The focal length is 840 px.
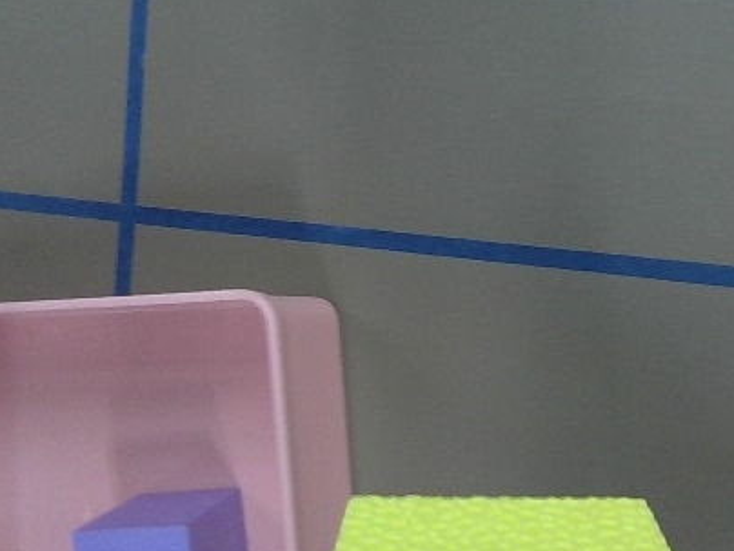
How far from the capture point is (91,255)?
0.482 metres

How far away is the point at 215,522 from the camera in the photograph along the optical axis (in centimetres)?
42.7

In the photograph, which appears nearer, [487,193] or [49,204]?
[487,193]

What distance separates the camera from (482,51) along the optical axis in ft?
1.351

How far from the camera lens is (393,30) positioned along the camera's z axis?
42.5 cm

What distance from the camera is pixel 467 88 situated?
16.33 inches

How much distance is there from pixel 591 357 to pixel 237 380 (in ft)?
0.612

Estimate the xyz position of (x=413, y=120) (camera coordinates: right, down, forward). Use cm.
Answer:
(2.4, -7.9, 42.4)

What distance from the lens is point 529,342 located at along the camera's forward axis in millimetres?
410

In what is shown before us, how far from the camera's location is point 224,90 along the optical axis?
455 millimetres

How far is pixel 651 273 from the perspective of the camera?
0.391m

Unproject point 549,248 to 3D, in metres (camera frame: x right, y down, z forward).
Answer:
(0.089, -0.013, 0.405)

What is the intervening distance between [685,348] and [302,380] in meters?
0.179

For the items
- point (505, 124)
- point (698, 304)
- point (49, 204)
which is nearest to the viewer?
point (698, 304)

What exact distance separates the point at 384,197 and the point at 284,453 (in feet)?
0.486

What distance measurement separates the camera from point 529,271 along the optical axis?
1.340ft

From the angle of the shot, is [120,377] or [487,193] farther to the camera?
[120,377]

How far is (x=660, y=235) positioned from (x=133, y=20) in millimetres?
305

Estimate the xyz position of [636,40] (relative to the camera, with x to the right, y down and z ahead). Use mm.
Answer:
(129, -112, 389)

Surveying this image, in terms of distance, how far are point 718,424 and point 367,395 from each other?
6.77 inches

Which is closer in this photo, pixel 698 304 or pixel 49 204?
pixel 698 304

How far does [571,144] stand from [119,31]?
0.257 metres

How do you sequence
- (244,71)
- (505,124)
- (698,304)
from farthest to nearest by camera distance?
(244,71), (505,124), (698,304)
